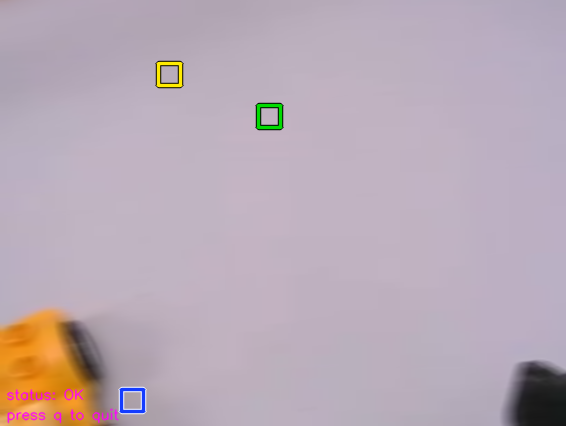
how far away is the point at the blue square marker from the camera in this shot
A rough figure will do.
221 mm
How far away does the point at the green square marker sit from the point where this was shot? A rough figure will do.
318 mm
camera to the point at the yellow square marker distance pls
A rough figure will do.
345 mm
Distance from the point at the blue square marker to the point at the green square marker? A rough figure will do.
175 mm
